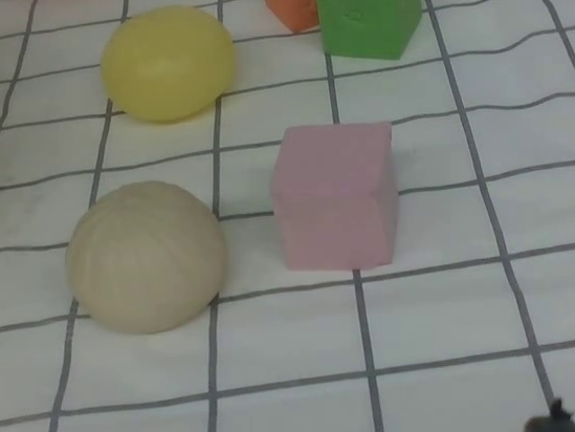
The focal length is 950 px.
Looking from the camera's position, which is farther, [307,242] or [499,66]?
[499,66]

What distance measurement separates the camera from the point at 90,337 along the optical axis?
31.7cm

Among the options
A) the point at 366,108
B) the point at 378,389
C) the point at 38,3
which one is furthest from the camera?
the point at 38,3

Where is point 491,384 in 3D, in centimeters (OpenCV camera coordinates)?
(6.0, 4.9, 27.6)

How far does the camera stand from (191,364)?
301 mm

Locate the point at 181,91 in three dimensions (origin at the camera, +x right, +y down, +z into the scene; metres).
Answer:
(-0.043, -0.051, 0.391)

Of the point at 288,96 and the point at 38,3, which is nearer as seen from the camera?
the point at 288,96

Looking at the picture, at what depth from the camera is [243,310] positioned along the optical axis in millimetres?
315

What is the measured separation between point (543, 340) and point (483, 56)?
155 millimetres

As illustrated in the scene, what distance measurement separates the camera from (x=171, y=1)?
0.48 m

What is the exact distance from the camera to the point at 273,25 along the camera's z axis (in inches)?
17.68

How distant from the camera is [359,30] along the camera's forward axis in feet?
1.34

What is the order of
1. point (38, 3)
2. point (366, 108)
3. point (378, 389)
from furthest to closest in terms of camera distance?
1. point (38, 3)
2. point (366, 108)
3. point (378, 389)

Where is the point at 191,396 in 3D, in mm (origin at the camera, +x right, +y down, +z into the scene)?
(-30, 56, 291)

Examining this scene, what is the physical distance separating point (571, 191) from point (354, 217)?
8.1 cm

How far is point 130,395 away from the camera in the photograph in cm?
29.5

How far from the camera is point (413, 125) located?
1.225ft

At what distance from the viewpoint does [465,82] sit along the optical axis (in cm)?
38.9

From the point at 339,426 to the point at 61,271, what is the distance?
0.419 feet

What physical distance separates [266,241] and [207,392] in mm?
68

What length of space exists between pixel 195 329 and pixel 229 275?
1.02 inches

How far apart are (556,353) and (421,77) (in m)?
0.15

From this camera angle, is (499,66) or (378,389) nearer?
(378,389)
